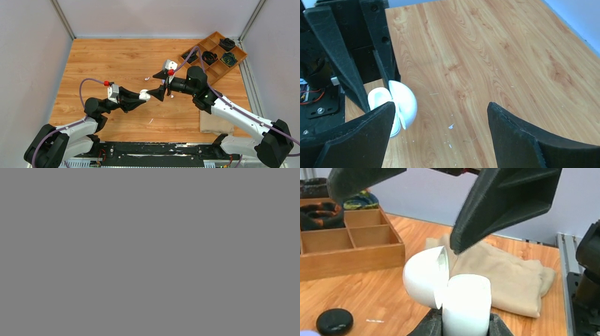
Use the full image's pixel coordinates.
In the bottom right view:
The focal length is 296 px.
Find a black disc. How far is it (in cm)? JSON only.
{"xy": [335, 320], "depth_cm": 40.9}
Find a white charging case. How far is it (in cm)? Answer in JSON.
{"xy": [466, 311], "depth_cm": 11.5}
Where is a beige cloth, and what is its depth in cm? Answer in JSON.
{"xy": [511, 277], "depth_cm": 54.0}
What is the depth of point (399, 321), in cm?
44.9
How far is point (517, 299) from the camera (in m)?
0.492
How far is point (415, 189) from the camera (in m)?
0.812
